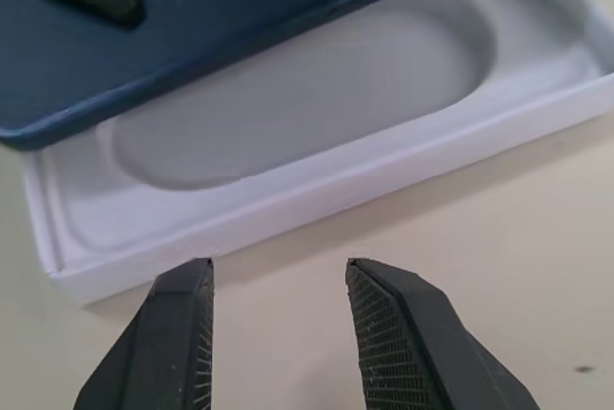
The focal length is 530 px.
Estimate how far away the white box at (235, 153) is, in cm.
16.2
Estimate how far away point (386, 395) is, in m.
0.078
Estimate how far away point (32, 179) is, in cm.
16.3
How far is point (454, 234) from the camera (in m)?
0.144
